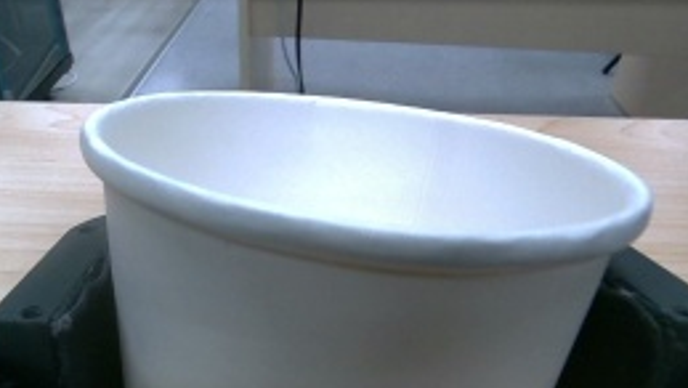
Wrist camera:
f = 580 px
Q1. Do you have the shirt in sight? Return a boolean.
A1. False

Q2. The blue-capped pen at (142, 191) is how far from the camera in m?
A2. I don't see the blue-capped pen anywhere in the frame.

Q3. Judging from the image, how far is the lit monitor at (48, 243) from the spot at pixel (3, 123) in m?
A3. The camera can't see the lit monitor from here.

Q4. is there a white paper cup here
Return a boolean.
A4. True

